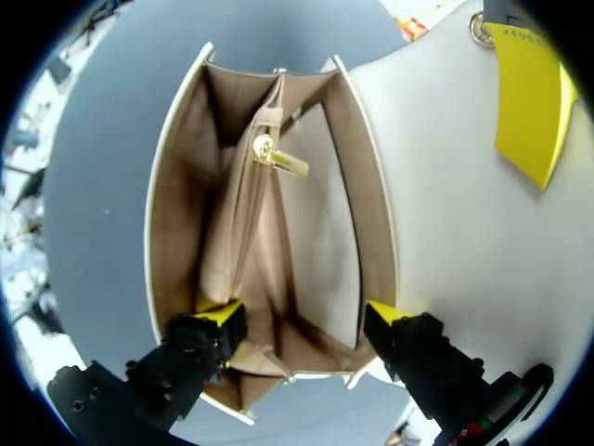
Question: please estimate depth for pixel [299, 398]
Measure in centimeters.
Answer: 21.5 cm

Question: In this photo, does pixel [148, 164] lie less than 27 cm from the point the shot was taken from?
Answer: Yep

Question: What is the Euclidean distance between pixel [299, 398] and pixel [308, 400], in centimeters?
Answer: 2.1 cm

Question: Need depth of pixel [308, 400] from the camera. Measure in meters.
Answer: 0.223 m

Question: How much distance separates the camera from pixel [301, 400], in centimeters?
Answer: 21.7 cm

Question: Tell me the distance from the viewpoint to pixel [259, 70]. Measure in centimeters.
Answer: 16.6 cm

